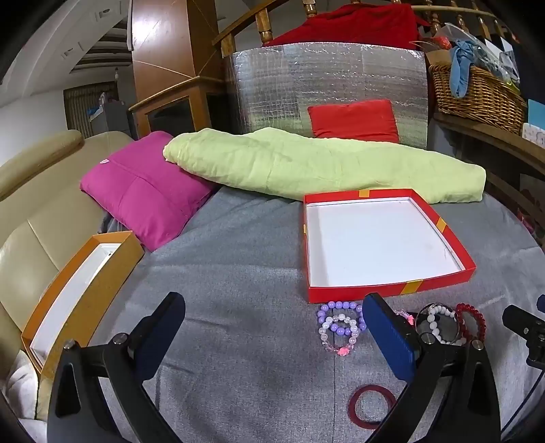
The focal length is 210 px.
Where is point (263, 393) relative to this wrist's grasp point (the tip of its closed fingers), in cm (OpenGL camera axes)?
(-0.8, -12.5, -3.3)

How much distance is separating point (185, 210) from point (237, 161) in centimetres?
17.3

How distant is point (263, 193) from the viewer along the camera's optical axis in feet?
1.730

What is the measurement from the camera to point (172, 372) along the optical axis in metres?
0.186

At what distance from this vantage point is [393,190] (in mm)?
414

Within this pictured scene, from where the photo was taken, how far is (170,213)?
17.41 inches

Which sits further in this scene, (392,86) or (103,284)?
(392,86)

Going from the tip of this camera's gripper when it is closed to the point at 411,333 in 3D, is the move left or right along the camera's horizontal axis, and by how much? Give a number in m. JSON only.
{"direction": "right", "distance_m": 0.056}

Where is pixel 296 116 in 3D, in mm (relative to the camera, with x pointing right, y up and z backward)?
(120, 579, -920)

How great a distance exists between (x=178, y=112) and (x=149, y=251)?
746 millimetres

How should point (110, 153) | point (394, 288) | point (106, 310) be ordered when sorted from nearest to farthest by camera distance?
point (394, 288), point (106, 310), point (110, 153)

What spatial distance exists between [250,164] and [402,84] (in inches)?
35.25

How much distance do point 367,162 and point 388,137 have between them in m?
0.494

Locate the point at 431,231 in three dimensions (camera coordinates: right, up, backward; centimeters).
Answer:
(30.6, 0.4, -31.6)

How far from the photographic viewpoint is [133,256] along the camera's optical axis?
37.2 centimetres

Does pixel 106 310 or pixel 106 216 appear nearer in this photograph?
pixel 106 310

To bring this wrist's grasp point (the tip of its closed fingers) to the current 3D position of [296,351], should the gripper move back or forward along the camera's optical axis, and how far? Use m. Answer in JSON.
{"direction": "forward", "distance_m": 0.070}

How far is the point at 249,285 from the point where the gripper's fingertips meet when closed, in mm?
172

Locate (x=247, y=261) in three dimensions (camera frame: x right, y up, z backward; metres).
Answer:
(-0.040, -0.046, -0.337)

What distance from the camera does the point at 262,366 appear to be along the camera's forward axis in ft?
0.622

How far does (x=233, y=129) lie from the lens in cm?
99.5

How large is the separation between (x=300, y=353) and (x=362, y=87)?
1.070 m

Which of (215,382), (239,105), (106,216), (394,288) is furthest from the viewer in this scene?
(239,105)

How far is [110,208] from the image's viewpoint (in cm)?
41.2

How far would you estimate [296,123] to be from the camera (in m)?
0.944

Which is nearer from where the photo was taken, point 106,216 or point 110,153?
point 106,216

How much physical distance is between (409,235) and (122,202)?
2.041 feet
